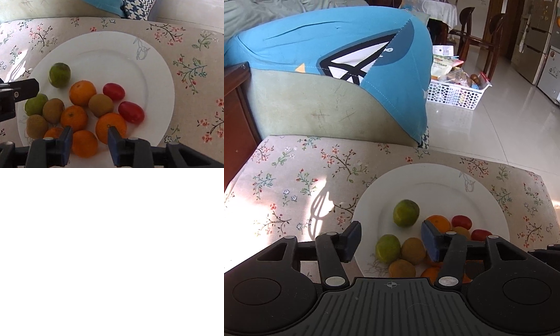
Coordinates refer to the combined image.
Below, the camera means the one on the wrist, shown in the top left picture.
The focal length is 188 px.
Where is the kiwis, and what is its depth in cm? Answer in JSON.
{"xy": [53, 110], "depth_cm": 21.7}
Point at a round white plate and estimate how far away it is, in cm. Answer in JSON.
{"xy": [157, 68], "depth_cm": 21.2}
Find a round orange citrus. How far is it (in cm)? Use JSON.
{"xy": [85, 143], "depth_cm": 18.1}
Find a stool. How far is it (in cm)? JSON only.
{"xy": [217, 78], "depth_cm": 19.3}
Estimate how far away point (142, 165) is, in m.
0.069
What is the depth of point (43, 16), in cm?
36.5
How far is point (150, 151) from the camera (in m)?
0.081
